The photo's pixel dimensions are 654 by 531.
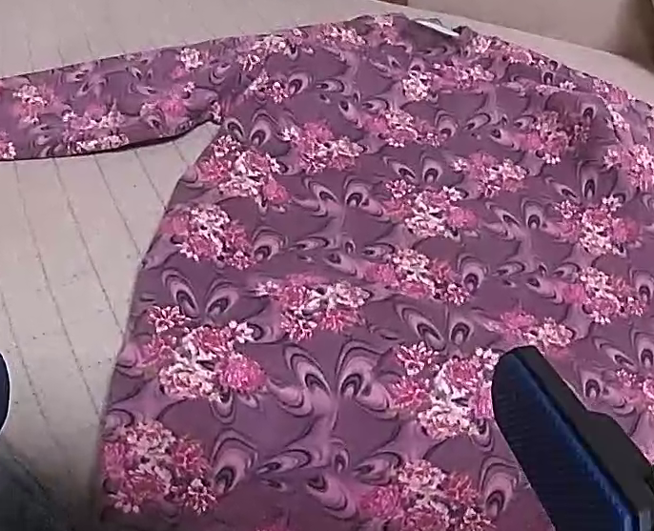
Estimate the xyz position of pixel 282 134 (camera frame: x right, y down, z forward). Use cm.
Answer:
(-3.7, -10.9, 48.3)

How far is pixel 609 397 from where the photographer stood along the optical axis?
0.326m

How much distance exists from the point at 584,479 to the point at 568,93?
1.653 feet

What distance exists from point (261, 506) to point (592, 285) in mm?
286

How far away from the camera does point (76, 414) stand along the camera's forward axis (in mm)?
316

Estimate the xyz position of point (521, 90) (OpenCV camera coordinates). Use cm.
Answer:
(19.5, -16.5, 53.8)

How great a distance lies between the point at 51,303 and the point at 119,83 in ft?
0.842

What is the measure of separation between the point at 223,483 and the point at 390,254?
203 mm

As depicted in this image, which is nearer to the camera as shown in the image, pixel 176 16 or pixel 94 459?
pixel 94 459

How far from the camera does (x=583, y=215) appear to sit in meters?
0.469

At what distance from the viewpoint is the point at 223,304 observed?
0.361 metres

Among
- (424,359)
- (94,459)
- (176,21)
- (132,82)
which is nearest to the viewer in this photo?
(94,459)

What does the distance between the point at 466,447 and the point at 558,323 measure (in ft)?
0.396

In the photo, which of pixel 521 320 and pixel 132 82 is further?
pixel 132 82

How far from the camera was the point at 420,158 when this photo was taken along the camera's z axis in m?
0.494

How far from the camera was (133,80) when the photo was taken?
0.519 metres

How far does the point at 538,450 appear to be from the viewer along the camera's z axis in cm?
10.2

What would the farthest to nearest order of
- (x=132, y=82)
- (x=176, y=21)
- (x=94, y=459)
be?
(x=176, y=21) > (x=132, y=82) > (x=94, y=459)

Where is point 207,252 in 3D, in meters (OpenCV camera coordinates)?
(-0.080, -0.008, 0.391)

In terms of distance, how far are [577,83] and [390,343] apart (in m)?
0.416

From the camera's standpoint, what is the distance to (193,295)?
0.361m

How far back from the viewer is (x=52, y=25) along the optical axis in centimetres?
61.3

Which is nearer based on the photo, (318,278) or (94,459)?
(94,459)
